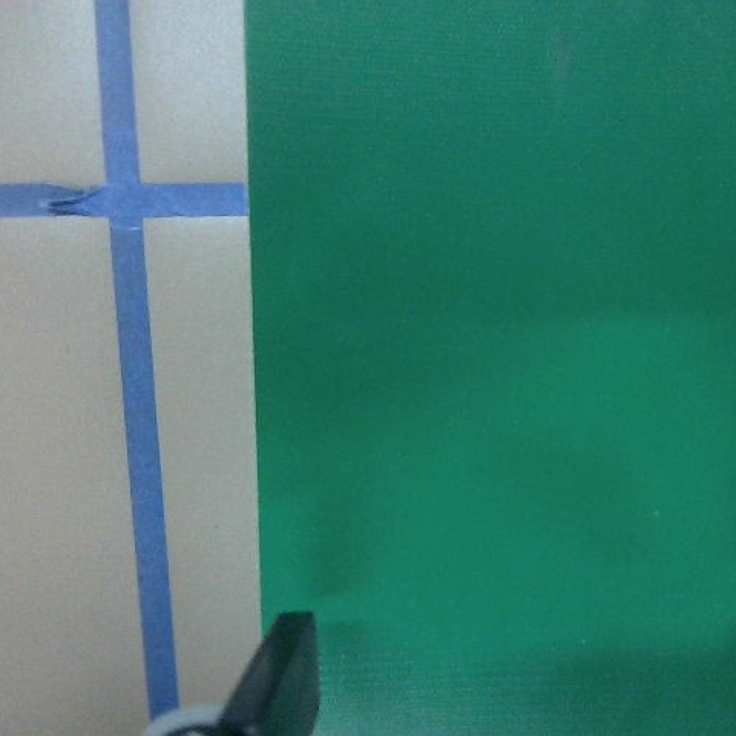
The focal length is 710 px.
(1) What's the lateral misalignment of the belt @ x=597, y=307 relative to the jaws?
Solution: right: 0.5 inches
